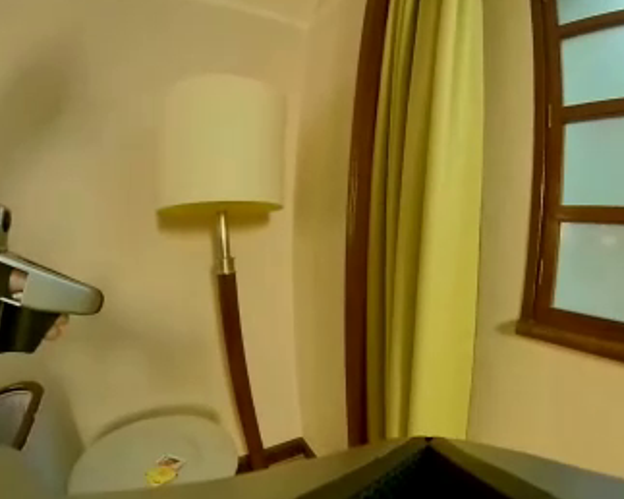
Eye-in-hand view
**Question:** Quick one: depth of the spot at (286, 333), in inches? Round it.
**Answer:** 54in

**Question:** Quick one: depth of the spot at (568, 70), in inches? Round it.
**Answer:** 20in

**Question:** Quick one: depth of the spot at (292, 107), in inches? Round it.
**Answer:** 52in

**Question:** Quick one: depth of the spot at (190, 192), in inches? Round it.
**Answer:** 34in

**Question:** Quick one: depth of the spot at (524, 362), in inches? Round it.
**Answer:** 23in

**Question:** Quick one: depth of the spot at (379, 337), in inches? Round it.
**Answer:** 32in

